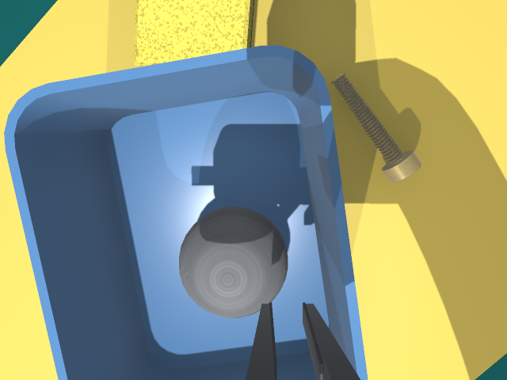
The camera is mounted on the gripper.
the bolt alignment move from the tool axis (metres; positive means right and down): 0.065, -0.053
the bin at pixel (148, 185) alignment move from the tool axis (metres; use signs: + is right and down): -0.076, -0.036
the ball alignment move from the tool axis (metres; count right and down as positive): -0.022, -0.007
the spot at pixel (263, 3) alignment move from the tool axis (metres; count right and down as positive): -0.008, -0.140
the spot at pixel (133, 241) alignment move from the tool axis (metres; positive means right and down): -0.087, -0.002
